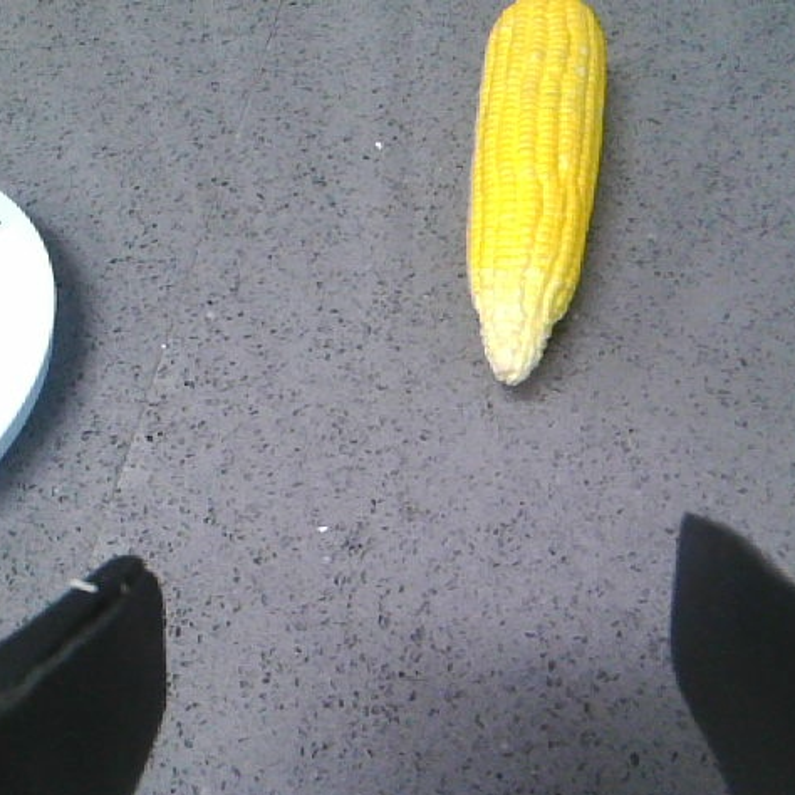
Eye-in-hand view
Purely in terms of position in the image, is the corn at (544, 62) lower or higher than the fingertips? higher
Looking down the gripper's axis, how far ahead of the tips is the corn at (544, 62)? 25.3 cm
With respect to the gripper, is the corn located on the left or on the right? right
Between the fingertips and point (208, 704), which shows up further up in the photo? the fingertips
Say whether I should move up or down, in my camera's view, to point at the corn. up
